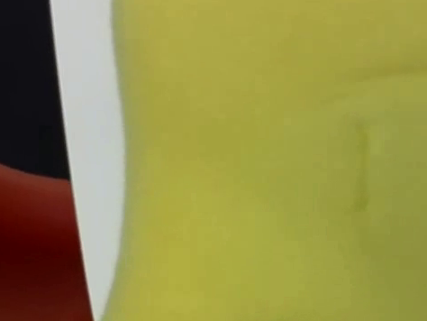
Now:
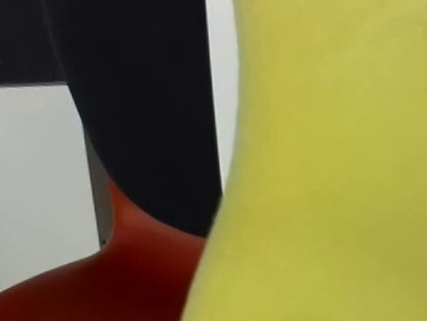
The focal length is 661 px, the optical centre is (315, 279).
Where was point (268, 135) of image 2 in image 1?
[175, 236]
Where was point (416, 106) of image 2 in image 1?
[354, 224]
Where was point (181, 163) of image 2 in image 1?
[8, 89]
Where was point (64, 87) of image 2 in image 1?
out of view
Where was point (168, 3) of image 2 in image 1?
out of view
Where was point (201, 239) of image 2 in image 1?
[36, 175]
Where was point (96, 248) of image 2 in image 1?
out of view
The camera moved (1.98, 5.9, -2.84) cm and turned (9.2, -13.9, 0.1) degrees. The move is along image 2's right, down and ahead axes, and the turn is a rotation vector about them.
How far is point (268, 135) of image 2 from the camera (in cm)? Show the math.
Match in image 1: (175, 236)
Lens distortion: small
Without the rotation = (175, 236) rotated by (-9.2, 13.9, -0.1) degrees = (338, 343)
Disparity in y = 343 - 135 = 208 px
Pixels from centre = 343 - 279 = 64 px
Depth = (focal length × move down - pixels from centre × move ahead) / disparity = (661 × 5.9 - 64 × (-2.84)) / 208 = (3899.9 - (-181.76)) / 208 = 4081.66 / 208 = 19.6 cm
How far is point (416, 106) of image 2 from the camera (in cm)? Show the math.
Match in image 1: (354, 224)
Lens distortion: small
Without the rotation = (354, 224) rotated by (-9.2, 13.9, -0.1) degrees = (521, 331)
Disparity in y = 331 - 106 = 225 px
Pixels from centre = 331 - 279 = 52 px
Depth = (focal length × move down - pixels from centre × move ahead) / disparity = (661 × 5.9 - 52 × (-2.84)) / 225 = (3899.9 - (-147.68)) / 225 = 4047.58 / 225 = 18.0 cm
